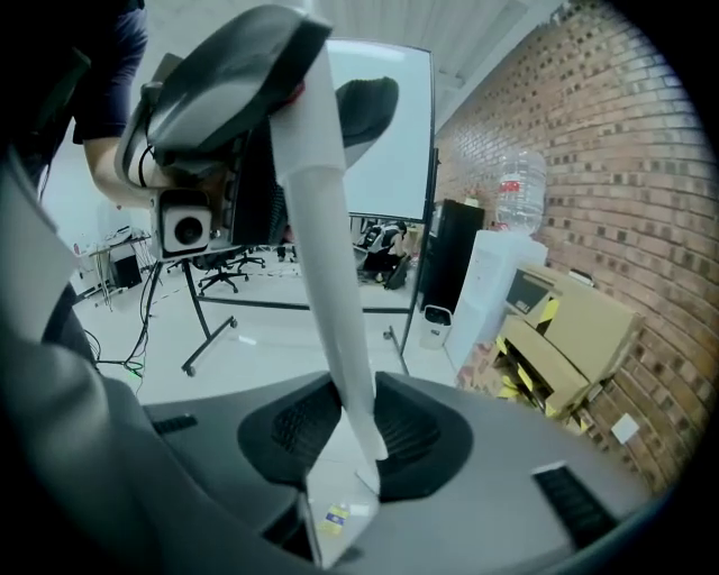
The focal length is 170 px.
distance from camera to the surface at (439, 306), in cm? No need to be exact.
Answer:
The camera is 152 cm from the surface at (439, 306).
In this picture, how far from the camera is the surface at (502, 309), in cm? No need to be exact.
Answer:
I'd say 66 cm.
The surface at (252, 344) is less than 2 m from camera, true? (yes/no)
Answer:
Yes.
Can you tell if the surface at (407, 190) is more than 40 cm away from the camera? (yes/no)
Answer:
Yes.
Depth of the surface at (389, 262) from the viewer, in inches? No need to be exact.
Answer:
Approximately 89 in.
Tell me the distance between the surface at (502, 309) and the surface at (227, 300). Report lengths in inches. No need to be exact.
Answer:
About 55 in, straight-line.
